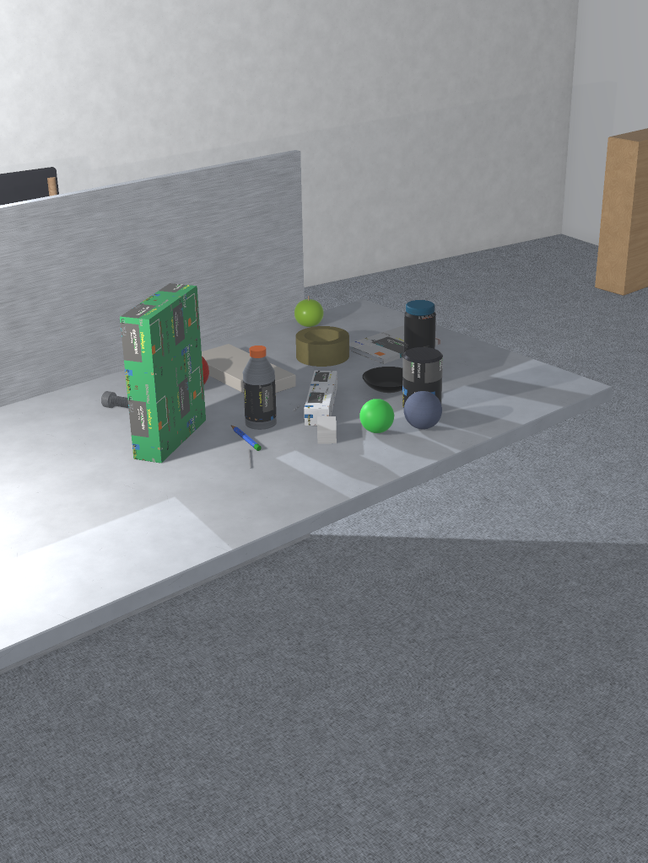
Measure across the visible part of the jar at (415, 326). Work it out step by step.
Real size ≈ 6.0 cm
Edge pixels: (404, 326), (434, 326)
Size in the image = 434 - 404 = 30 px
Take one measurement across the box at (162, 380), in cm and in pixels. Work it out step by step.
Real size ≈ 28.7 cm
Edge pixels: (157, 291), (168, 455)
Size in the image = √((168 - 157)² + (455 - 291)²) = 164 px
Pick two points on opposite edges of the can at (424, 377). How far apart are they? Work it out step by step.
Real size ≈ 7.2 cm
Edge pixels: (402, 377), (441, 377)
Size in the image = 441 - 402 = 39 px
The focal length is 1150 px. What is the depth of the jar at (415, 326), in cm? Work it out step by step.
Distance = focal length × real size / size in the image = 1150 × 6.0 / 30 = 230.0 cm
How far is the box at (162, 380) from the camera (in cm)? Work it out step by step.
Distance = focal length × real size / size in the image = 1150 × 28.7 / 164 = 201.2 cm
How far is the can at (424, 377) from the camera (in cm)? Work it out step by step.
Distance = focal length × real size / size in the image = 1150 × 7.2 / 39 = 212.3 cm
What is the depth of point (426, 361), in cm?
210.3
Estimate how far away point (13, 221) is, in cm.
236.7
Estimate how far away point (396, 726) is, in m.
2.520
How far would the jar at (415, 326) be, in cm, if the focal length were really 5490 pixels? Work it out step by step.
Distance = focal length × real size / size in the image = 5490 × 6.0 / 30 = 1098.0 cm
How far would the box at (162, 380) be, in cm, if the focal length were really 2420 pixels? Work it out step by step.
Distance = focal length × real size / size in the image = 2420 × 28.7 / 164 = 423.5 cm
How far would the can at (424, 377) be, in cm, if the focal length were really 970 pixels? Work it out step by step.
Distance = focal length × real size / size in the image = 970 × 7.2 / 39 = 179.1 cm
